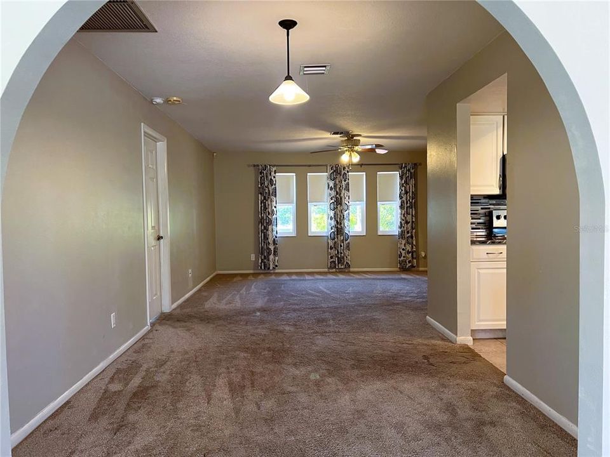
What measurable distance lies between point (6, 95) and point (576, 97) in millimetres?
1606

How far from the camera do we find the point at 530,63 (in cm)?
239

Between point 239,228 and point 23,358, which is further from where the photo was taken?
point 239,228

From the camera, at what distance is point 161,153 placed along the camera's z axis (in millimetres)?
4863

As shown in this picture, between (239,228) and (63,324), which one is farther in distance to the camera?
(239,228)

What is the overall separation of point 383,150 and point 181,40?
389 cm

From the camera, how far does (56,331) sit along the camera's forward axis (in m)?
2.47

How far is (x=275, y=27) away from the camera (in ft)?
8.63

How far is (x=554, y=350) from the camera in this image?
223 cm

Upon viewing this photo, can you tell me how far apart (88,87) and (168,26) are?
87 cm

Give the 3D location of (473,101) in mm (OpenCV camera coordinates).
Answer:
(1461, -1098, 3438)

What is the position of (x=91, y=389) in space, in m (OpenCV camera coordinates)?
(-1.45, 1.10, 2.70)

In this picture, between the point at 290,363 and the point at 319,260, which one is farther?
the point at 319,260

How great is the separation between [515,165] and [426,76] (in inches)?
56.7

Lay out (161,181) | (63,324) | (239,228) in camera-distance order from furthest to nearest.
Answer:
(239,228), (161,181), (63,324)

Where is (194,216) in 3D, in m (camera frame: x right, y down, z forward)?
(-1.78, -0.19, 6.39)

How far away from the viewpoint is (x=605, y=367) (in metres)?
1.13

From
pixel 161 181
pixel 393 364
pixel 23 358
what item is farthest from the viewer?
pixel 161 181

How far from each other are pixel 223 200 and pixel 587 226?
24.4ft

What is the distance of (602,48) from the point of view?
1120 mm

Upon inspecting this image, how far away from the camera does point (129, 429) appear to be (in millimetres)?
2182

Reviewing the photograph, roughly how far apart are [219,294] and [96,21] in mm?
4184

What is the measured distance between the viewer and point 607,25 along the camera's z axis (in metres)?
1.12
